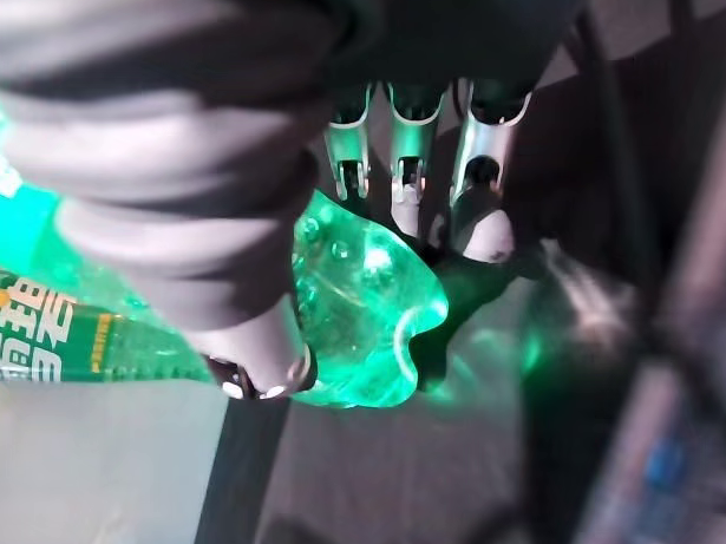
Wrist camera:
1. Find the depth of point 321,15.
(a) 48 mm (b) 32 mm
(a)
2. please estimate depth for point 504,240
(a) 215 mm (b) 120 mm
(b)
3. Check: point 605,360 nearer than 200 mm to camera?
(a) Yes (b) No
(a)
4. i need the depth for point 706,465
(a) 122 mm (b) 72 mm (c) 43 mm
(a)
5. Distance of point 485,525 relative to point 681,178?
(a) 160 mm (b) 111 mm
(a)
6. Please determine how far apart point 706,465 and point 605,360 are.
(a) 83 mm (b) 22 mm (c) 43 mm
(c)
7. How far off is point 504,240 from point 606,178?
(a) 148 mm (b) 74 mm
(b)
